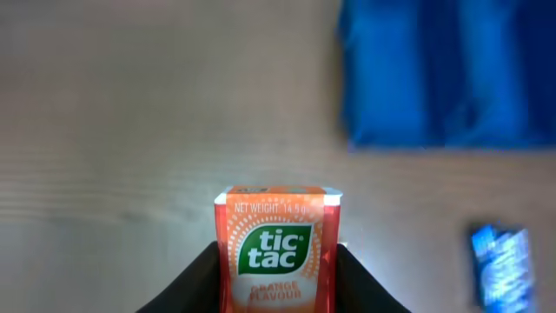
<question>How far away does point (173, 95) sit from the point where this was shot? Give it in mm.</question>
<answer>About 301 mm.</answer>
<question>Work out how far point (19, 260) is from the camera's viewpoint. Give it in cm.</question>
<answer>About 27.3 cm.</answer>
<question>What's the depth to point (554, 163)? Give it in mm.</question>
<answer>About 284 mm.</answer>
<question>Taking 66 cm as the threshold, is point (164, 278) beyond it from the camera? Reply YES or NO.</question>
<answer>NO.</answer>
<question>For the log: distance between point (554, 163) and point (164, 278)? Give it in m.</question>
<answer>About 0.405 m.</answer>
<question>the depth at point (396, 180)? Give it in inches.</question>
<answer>About 11.1 in.</answer>
